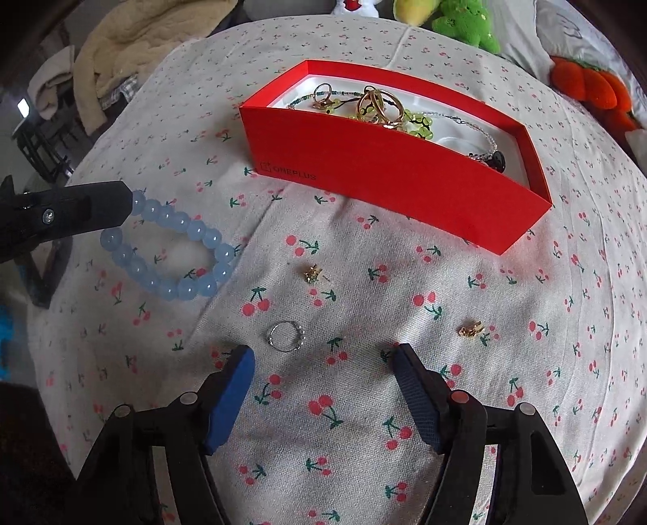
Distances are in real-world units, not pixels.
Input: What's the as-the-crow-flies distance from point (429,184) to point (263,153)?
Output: 101 millimeters.
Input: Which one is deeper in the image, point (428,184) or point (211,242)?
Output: Point (211,242).
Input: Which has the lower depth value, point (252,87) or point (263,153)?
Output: Point (263,153).
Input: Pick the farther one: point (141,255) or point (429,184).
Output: Point (141,255).
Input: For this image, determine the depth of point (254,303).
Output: 124 millimeters.
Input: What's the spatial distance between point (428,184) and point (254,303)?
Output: 109 millimeters.
